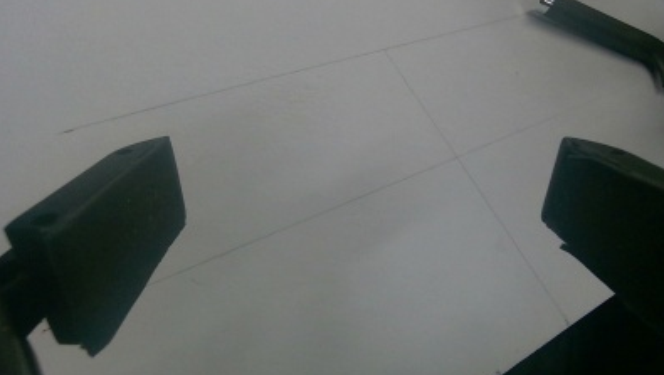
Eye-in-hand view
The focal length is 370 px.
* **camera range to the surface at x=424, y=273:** 19cm
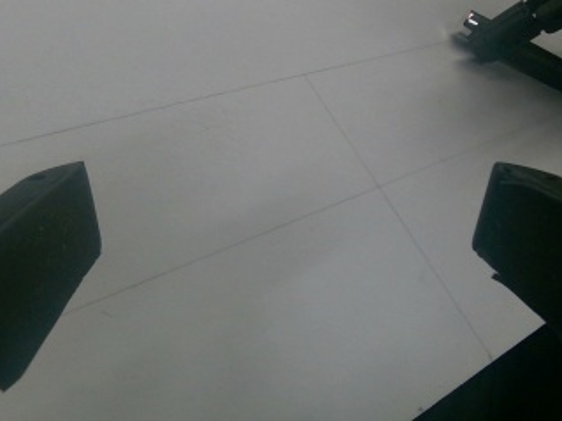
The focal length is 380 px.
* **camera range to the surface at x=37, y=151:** 19cm
